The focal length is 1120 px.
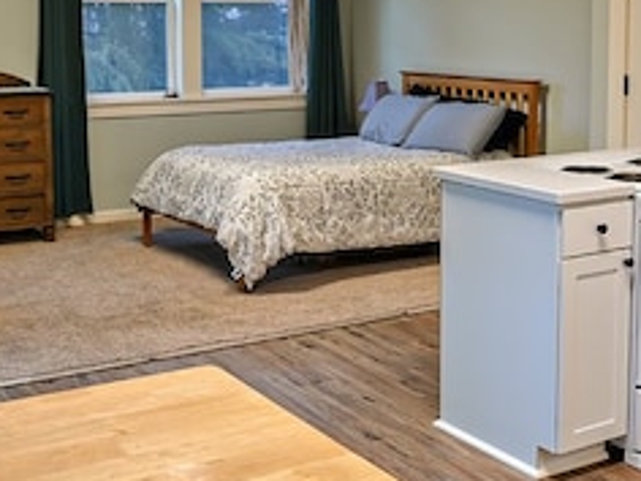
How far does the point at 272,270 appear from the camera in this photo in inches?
243

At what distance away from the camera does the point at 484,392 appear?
361 centimetres

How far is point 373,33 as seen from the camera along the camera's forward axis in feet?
26.7

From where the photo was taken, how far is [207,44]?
7.93 metres

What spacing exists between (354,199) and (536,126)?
1.34 metres

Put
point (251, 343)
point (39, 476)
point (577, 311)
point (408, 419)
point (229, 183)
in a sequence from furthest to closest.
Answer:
point (229, 183) > point (251, 343) > point (408, 419) > point (577, 311) > point (39, 476)

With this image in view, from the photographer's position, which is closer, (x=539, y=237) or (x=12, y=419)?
(x=12, y=419)

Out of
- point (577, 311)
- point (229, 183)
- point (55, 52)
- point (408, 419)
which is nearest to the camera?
point (577, 311)

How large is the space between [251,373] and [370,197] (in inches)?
68.5

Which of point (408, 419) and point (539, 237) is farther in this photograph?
point (408, 419)

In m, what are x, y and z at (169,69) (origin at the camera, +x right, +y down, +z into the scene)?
(-1.06, -1.21, 7.84)

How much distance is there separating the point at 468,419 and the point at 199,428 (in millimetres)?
2115

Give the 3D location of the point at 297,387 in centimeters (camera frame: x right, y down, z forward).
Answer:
(-8, 55, 431)

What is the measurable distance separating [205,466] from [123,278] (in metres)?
4.54

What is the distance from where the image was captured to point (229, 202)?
5.77m

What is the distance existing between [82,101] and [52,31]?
498 millimetres

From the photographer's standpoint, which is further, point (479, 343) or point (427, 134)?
point (427, 134)

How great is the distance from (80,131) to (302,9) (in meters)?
1.90

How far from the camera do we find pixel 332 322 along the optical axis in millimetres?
5143

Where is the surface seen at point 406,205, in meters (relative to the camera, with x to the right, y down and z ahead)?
(0.47, -0.20, 6.05)

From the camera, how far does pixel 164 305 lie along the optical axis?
5479 mm

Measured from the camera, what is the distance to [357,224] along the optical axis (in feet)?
19.4

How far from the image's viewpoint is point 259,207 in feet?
18.5
